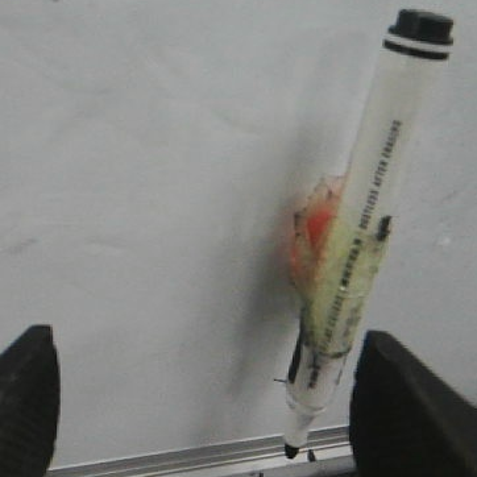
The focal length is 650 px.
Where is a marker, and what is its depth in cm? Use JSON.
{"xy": [340, 244], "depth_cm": 16.8}
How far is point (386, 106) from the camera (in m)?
0.157
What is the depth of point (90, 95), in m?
0.149
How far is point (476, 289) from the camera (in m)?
0.231
